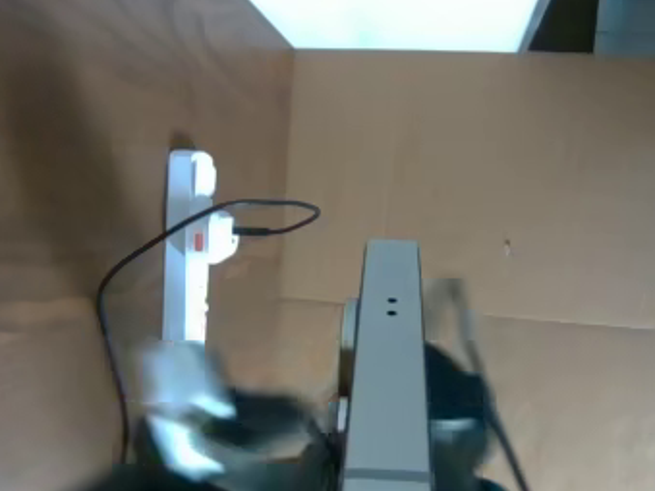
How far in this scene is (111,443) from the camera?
0.540 m

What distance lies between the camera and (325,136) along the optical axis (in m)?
1.022

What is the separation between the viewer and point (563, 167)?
935mm

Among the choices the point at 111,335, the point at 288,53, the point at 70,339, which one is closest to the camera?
the point at 70,339

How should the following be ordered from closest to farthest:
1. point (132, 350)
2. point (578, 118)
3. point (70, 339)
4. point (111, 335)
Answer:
point (70, 339) < point (111, 335) < point (132, 350) < point (578, 118)

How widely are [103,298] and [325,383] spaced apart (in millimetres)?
561

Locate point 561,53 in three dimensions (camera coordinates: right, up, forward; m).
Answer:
(0.354, 0.291, 0.933)

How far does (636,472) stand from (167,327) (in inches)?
29.02

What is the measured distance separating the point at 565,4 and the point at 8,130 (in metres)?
0.814

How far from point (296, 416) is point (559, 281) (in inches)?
31.02

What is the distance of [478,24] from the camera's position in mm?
847

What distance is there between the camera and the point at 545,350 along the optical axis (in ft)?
3.098

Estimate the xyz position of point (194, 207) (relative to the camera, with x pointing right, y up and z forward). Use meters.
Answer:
(-0.128, 0.036, 0.616)

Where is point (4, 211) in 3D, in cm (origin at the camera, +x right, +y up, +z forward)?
(-19.7, 2.1, 39.5)

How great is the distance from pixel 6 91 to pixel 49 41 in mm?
56

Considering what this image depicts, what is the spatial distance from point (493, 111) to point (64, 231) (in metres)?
0.697

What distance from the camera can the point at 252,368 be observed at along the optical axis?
907mm

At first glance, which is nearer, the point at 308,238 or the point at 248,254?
the point at 248,254

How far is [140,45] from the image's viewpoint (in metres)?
0.545

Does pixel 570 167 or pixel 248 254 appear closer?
pixel 248 254

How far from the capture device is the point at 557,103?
93.4 cm

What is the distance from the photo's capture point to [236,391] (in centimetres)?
23.9

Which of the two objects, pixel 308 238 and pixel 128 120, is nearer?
pixel 128 120
